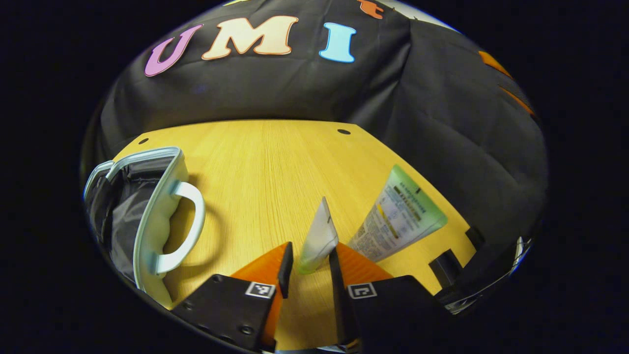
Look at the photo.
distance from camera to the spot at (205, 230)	0.17 meters
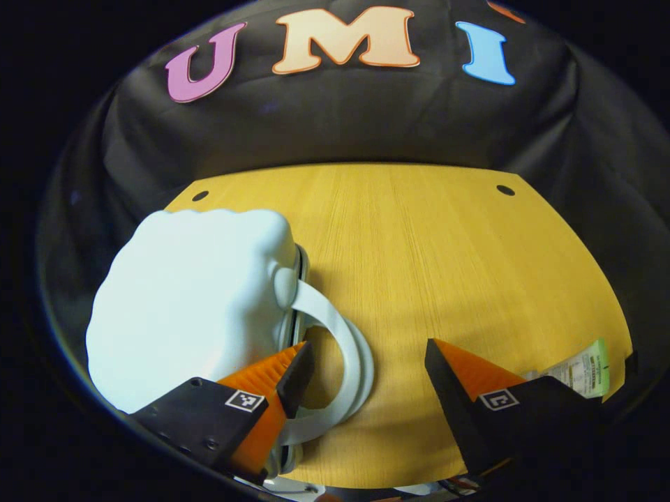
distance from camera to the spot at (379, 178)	0.49 meters
